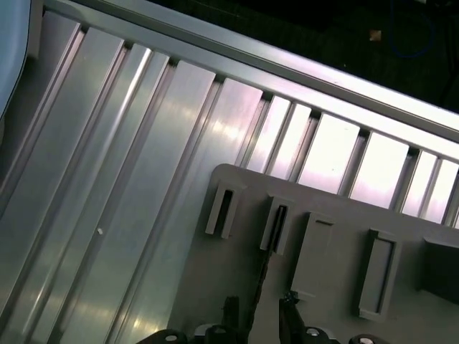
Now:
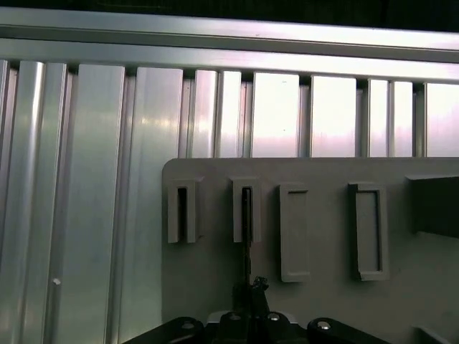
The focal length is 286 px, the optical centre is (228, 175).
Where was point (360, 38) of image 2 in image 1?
[424, 112]
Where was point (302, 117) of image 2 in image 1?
[351, 163]
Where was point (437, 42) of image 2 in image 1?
out of view
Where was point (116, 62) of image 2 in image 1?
[210, 68]
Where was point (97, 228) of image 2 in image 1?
[149, 200]
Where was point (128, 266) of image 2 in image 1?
[165, 240]
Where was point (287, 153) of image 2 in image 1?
[328, 189]
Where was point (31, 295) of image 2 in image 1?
[78, 236]
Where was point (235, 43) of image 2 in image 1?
[314, 83]
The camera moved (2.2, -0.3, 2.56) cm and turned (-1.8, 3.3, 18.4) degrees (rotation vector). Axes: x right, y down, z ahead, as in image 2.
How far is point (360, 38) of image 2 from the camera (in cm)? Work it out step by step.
In image 1: (424, 112)
Lens distortion: small
With the camera's turn undone = (424, 112) rotated by (1.8, -3.3, -18.4) degrees = (373, 50)
Disparity in x = 373 − 360 = 13 px
Pixels from centre = 373 − 228 = 145 px
Depth = (focal length × move right − pixels from centre × move ahead) / disparity = (286 × 2.2 − 145 × 2.56) / 13 = (629.2 − 371.2) / 13 = 258 / 13 = 19.8 cm
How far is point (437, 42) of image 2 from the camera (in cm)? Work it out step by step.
In image 1: out of view, so can't triangulate
Depth by eye ≈ 19.5 cm
